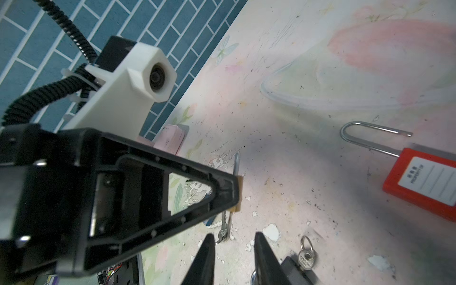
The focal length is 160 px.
If I want a cropped picture showing the padlock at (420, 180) without the key at (306, 255), should I cut from the left or right side? -> left
If the photo were rotated 360 degrees, which side would the padlock end up on, left or right? -> right
If you convert top-origin pixel y to y-up coordinates using y' = height - y, which has the smaller y', the key at (306, 255) or the padlock? -> the key
Moving sideways at a steady speed, the key at (306, 255) would exit the picture quickest by heading which way, right or left? -> right
